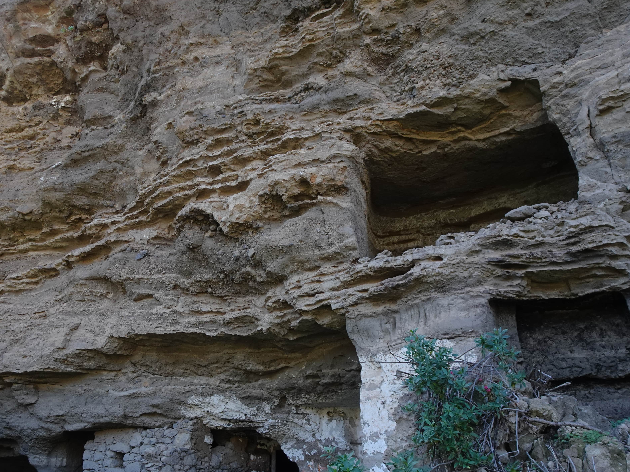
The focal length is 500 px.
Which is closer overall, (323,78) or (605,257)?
(605,257)

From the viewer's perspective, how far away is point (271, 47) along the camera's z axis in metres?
6.27

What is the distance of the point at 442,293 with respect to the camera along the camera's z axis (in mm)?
4244

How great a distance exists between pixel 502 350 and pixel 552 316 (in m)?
1.13

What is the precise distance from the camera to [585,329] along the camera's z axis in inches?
170

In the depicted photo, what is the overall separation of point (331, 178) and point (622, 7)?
2.95 m

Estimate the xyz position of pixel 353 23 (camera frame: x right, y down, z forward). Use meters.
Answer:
(0.43, -2.42, 5.91)

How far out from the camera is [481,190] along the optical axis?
6.07 meters

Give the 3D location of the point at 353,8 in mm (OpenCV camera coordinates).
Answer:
(430, -2610, 5957)

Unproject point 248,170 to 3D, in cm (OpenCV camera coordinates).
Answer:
(-75, -72, 560)

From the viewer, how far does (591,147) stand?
14.2ft

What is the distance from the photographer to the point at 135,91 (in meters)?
7.38

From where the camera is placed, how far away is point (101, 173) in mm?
6919

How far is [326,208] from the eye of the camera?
500cm

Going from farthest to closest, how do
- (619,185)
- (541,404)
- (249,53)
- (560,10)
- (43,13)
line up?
(43,13) > (249,53) > (560,10) > (619,185) > (541,404)

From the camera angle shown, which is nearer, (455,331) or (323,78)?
(455,331)

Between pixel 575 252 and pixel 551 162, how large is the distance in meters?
1.93

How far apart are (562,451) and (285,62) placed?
4.90m

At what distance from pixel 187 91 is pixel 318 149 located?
239cm

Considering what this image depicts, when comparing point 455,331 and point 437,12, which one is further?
point 437,12

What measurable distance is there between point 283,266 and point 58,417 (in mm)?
3596

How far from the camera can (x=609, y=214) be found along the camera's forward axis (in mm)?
3955

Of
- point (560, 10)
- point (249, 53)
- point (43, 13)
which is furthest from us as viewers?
point (43, 13)
